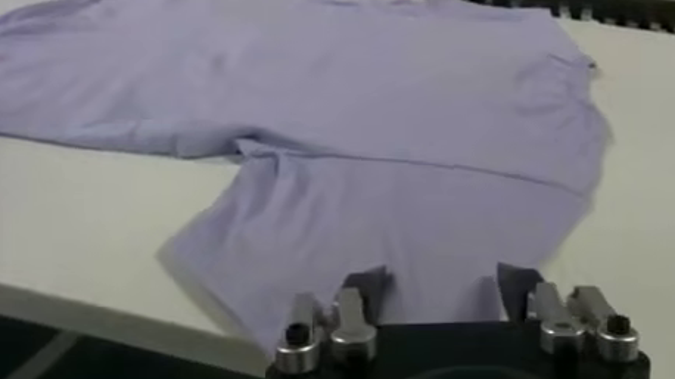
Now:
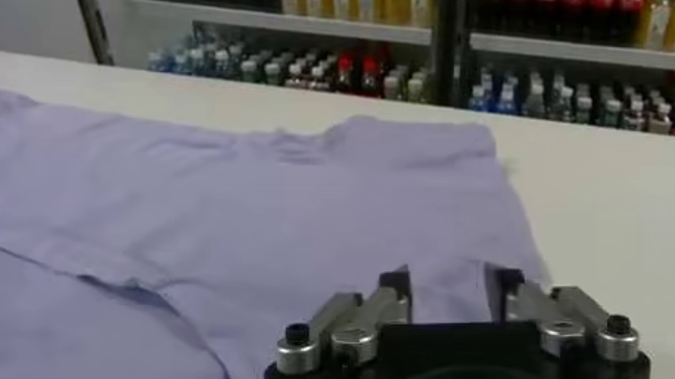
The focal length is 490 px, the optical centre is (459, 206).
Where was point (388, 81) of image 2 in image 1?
hidden
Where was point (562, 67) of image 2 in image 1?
[590, 1]
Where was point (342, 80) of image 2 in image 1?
hidden
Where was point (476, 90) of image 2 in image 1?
hidden
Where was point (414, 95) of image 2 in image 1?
hidden
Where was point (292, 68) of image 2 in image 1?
out of view
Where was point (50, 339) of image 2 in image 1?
[226, 120]
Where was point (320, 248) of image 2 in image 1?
[402, 86]
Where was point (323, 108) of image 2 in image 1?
[385, 3]
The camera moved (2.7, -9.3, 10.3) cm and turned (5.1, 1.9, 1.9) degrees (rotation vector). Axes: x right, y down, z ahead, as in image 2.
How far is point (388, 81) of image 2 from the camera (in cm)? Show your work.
Match in image 1: hidden, so can't triangulate
Depth by eye ≈ 140.1 cm
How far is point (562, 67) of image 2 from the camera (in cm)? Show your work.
Match in image 1: (590, 1)
Lens distortion: small
Without the rotation = (590, 1) rotated by (-5.1, -1.9, -1.9) degrees = (563, 48)
Shift in y = 48 - 67 = -19 px
Pixels from centre = 48 - 206 = -158 px
Depth = (focal length * move down - pixels from centre * move ahead) / shift = (490 * (-9.3) - (-158) * 10.3) / (-19) = (-4557 - (-1627.4)) / (-19) = -2929.6 / (-19) = 154.2 cm
